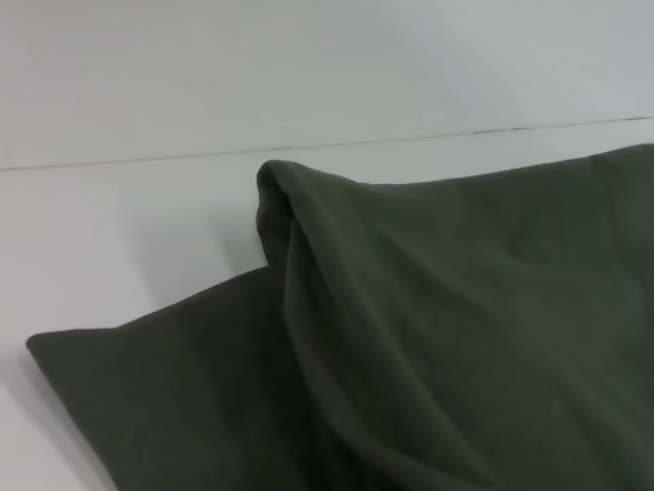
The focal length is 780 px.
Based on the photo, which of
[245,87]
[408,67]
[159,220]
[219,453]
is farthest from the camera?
[408,67]

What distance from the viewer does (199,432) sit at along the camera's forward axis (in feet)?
0.882

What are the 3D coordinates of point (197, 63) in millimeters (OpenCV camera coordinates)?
(-82, -116, 494)

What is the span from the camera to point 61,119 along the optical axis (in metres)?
0.409

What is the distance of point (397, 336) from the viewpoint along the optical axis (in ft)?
1.048

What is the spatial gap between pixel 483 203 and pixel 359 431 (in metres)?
0.191

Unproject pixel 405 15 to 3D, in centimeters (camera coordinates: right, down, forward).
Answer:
(6.4, -18.8, 64.1)

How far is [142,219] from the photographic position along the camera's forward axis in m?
0.357

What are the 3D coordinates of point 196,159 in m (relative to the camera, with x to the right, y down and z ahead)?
(-0.069, -0.045, 0.407)

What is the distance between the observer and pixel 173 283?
327 millimetres

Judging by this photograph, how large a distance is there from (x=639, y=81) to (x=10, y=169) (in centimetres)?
49.1

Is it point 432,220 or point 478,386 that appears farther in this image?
point 432,220

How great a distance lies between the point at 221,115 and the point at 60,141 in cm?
9.5

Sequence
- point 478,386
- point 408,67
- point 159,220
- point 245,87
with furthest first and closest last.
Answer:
point 408,67, point 245,87, point 159,220, point 478,386

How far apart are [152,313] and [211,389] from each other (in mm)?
45

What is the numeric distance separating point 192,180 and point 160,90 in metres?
0.094

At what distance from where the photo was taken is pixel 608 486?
0.282 meters

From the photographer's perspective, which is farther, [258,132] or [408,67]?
[408,67]

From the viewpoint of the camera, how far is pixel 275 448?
0.889ft

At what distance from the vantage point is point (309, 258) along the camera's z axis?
0.338 metres

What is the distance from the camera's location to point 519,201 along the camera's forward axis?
428mm

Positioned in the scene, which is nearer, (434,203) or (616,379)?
(616,379)

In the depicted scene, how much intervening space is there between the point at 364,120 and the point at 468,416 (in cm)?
23.5
